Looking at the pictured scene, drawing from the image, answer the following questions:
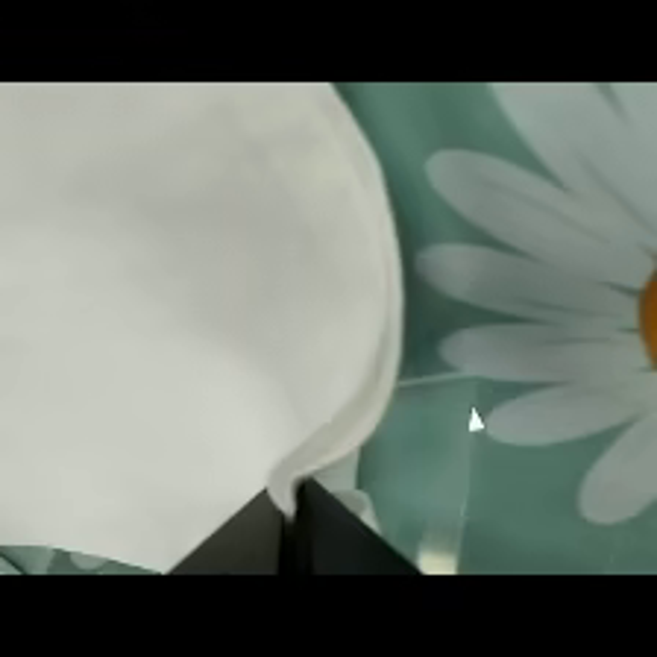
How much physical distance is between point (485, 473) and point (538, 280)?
0.062 m

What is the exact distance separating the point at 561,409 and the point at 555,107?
6.8 centimetres

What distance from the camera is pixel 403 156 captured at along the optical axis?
0.133 metres

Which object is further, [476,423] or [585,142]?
[476,423]

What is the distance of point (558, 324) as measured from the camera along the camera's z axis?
139 millimetres

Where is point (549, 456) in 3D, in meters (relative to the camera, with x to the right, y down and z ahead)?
(0.064, 0.022, 0.163)

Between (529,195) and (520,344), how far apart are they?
3.5 centimetres

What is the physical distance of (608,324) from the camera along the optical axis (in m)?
0.134

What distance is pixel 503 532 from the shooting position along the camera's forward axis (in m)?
0.188

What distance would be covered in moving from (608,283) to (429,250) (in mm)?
35

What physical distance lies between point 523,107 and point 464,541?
12.7 cm

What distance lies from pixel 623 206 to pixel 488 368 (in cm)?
4.8

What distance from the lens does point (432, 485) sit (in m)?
0.191

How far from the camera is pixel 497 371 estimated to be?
0.155 metres

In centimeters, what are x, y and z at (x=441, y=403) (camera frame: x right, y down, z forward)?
(3.9, 1.0, 17.0)

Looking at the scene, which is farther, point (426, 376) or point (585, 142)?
point (426, 376)

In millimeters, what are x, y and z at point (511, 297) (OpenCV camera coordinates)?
(47, -14, 141)

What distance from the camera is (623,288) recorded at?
0.128 metres

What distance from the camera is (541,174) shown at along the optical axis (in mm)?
122

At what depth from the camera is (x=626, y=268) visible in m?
0.125
